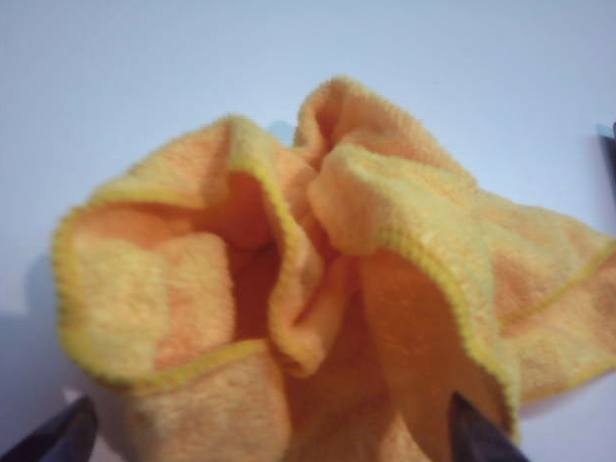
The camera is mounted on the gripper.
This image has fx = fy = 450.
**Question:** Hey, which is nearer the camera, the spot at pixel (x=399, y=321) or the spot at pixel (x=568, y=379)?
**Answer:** The spot at pixel (x=399, y=321)

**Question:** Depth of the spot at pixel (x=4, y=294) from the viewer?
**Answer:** ~151 mm

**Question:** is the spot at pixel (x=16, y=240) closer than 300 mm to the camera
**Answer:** Yes

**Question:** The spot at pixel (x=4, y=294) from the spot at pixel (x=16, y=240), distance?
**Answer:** ~20 mm

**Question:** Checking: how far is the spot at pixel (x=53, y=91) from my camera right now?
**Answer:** ~189 mm

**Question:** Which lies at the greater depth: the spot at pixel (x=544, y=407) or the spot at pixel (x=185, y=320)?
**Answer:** The spot at pixel (x=544, y=407)

